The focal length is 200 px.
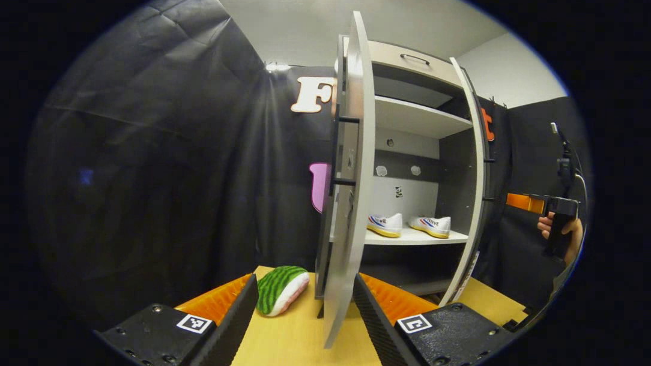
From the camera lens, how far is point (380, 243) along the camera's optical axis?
45.8cm

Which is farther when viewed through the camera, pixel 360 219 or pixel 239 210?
pixel 239 210

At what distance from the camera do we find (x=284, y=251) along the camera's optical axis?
1014 mm

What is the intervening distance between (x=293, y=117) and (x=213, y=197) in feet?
2.198

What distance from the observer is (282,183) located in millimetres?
1002

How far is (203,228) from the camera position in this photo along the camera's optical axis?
0.560 meters

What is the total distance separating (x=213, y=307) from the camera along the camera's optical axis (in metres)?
0.074

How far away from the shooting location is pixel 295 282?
1.822 ft

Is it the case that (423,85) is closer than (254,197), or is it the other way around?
(423,85)

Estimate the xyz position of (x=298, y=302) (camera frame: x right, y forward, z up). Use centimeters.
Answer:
(-9.0, 57.9, -50.5)

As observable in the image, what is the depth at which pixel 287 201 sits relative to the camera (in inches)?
39.59

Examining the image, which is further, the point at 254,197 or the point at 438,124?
the point at 254,197

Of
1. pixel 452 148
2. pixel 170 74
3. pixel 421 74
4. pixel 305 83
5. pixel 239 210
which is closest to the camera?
pixel 170 74

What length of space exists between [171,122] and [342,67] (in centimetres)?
48.2

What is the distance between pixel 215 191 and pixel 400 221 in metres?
0.645

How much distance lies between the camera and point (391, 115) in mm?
592

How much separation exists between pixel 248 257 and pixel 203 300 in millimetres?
969

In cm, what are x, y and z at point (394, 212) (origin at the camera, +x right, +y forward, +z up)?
(28.1, 73.7, -13.3)

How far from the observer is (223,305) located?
3.11 inches

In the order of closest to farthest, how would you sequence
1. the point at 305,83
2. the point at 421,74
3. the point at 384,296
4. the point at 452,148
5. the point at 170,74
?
the point at 384,296 → the point at 170,74 → the point at 421,74 → the point at 452,148 → the point at 305,83

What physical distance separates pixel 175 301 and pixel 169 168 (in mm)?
461

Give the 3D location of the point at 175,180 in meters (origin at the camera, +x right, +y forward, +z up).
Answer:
(-0.397, 0.395, 0.012)

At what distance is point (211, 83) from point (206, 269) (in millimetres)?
763
